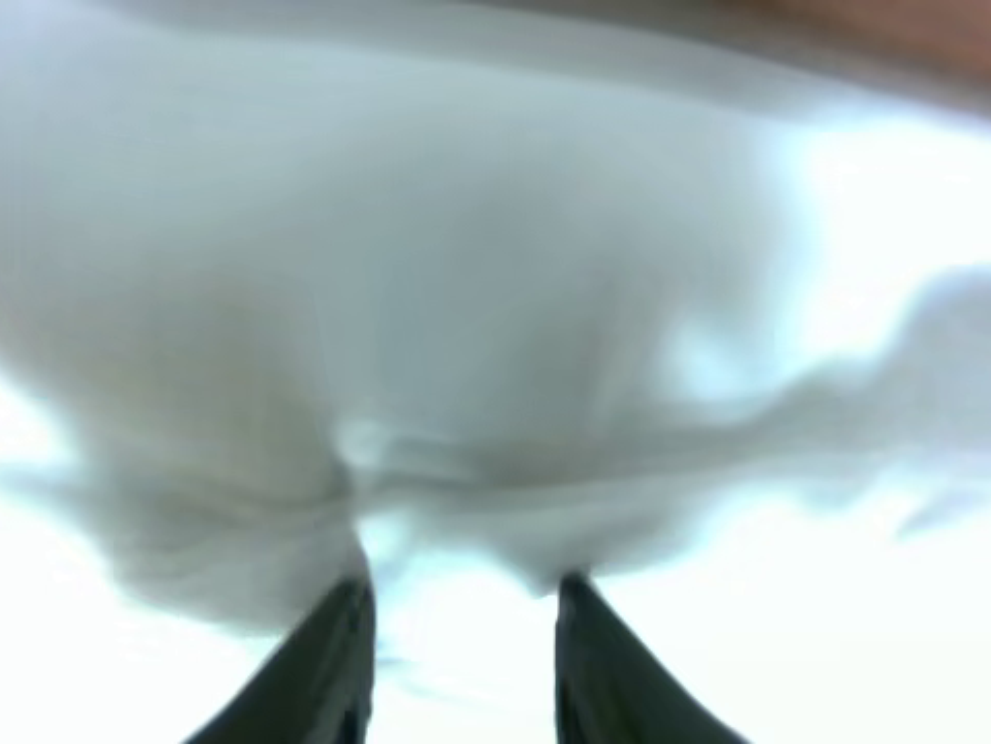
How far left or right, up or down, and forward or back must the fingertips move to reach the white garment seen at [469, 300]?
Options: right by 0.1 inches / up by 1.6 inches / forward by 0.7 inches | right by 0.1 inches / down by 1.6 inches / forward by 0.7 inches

right by 0.1 inches / up by 1.6 inches / forward by 0.7 inches

